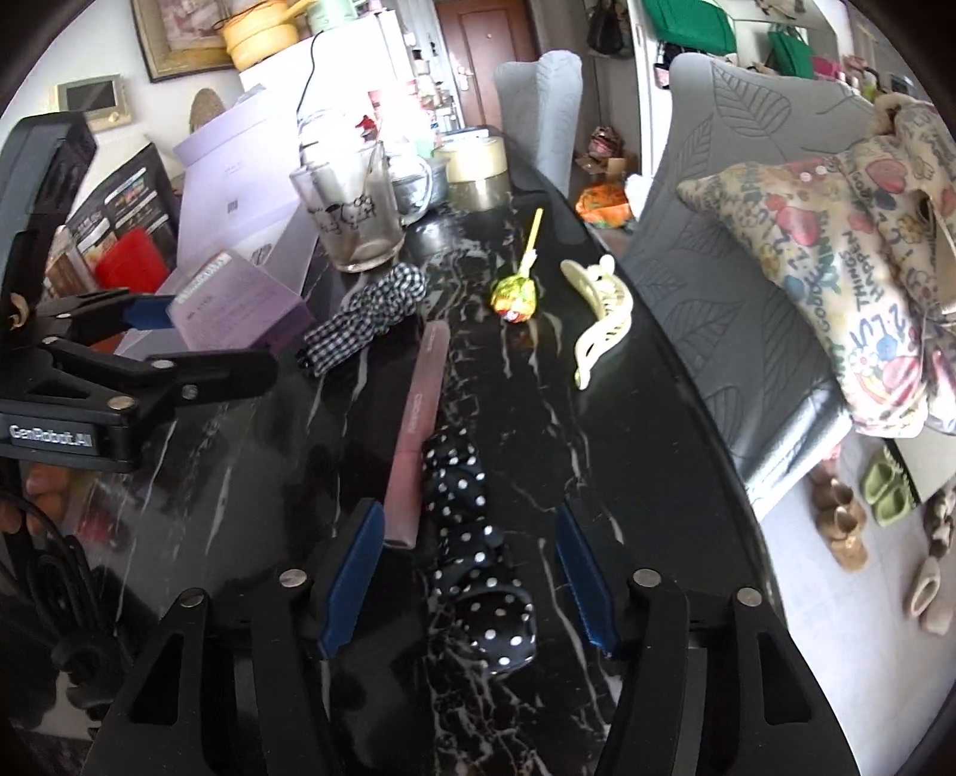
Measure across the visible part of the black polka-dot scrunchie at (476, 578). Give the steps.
Physical size ≈ 2.3 cm
Opposite edges: (436, 564), (503, 539)
Size in pixels = √((503 - 436)² + (564 - 539)²) = 72 px
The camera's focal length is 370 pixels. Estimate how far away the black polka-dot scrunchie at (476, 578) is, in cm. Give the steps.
Distance = focal length · physical size / size in pixels = 370 · 2.3 / 72 = 11.8 cm
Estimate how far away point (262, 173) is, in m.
0.381
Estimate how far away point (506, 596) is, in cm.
10.3
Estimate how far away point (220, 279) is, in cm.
14.3
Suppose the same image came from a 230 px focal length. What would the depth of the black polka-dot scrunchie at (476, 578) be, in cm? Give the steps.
Distance = focal length · physical size / size in pixels = 230 · 2.3 / 72 = 7.3 cm
